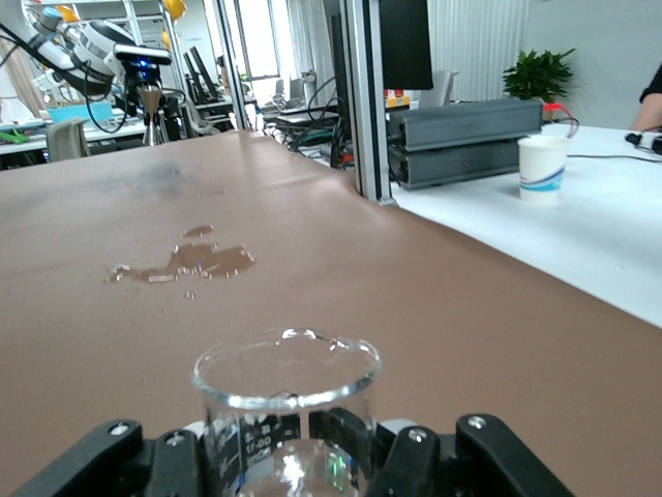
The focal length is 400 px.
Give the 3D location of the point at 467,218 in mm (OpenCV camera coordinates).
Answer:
(186, -43, 558)

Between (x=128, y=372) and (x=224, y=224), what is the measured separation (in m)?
0.33

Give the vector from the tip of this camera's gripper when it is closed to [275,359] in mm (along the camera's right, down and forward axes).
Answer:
(-15, -11, 14)

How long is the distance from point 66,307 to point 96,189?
61.3 centimetres

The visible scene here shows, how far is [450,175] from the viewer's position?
70.6 centimetres

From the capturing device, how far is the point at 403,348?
31.2 centimetres

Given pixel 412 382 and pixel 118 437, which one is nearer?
pixel 118 437

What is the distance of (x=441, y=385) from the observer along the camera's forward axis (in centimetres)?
27.2

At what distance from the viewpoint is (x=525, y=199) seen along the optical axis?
59.3cm

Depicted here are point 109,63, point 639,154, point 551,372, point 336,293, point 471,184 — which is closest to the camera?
point 551,372

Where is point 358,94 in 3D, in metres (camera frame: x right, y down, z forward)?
(0.034, -0.214, 0.551)

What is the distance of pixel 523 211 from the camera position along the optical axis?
1.831 feet

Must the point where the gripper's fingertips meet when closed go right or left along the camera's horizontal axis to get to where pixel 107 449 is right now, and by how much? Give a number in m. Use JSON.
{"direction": "left", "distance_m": 0.042}

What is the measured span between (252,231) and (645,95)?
3.273 feet

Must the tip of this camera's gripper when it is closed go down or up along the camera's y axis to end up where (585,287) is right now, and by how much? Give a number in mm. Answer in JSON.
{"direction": "up", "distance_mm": 24}

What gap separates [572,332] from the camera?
30.4 cm

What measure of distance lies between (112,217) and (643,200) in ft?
2.78

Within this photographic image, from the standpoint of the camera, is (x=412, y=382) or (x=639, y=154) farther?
(x=639, y=154)

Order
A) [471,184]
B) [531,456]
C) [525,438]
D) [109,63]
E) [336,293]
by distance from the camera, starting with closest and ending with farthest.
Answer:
[531,456]
[525,438]
[336,293]
[471,184]
[109,63]

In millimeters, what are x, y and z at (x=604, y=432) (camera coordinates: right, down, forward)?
(154, 104, 226)

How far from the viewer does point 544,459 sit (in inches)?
8.49

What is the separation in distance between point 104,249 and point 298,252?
0.30m

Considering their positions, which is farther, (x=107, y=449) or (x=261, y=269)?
(x=261, y=269)

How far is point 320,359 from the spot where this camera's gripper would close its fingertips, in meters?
0.02

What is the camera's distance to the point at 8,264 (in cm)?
56.7

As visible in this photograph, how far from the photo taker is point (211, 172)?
0.97 m

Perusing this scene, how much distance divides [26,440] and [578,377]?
1.226 feet
